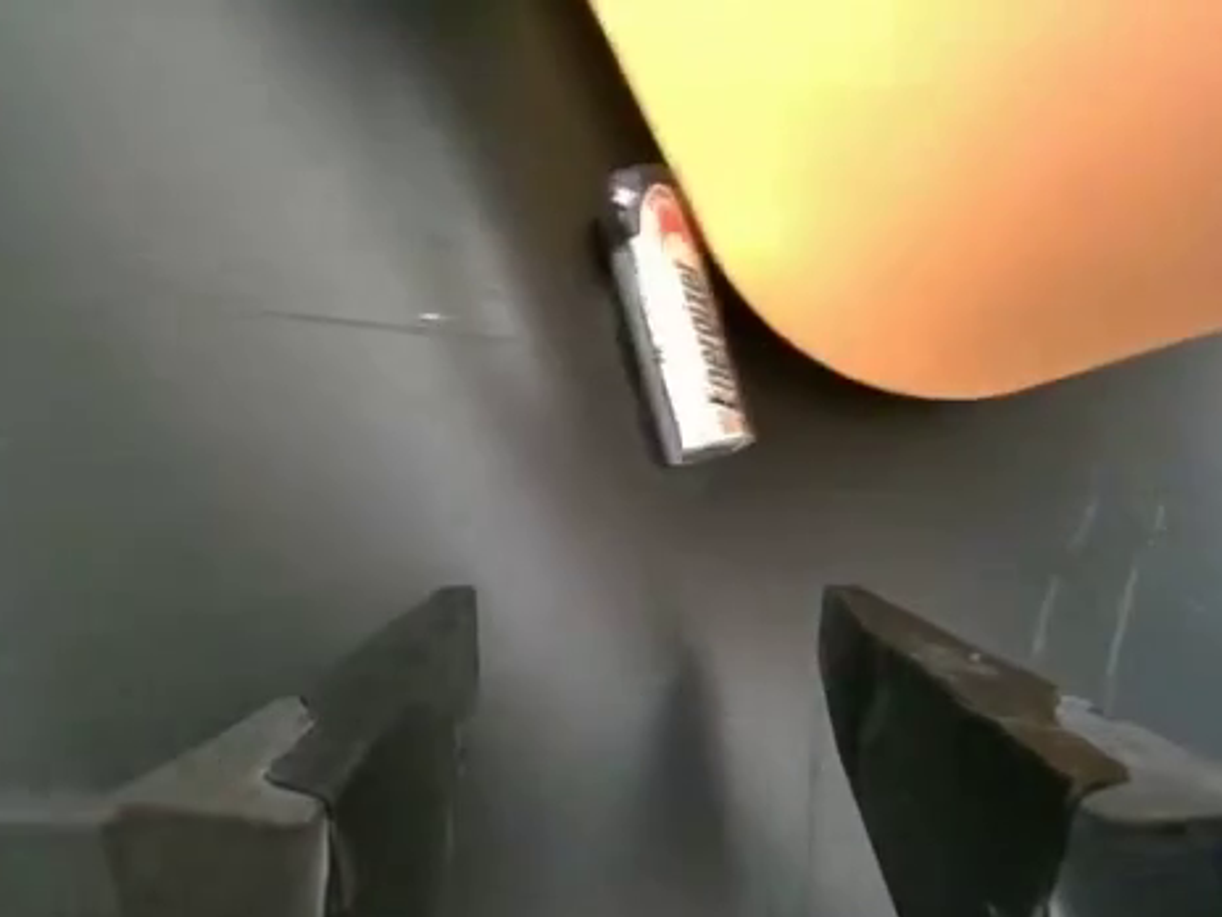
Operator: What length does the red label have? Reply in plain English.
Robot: The actual length of the red label is close to 50 mm.
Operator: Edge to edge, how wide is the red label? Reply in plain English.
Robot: Measured across, the red label comes to 16 mm.
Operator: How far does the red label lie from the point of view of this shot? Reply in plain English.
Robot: The camera is separated from the red label by 137 mm.
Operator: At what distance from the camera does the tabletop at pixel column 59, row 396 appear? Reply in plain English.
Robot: The tabletop sits 136 mm from the camera.
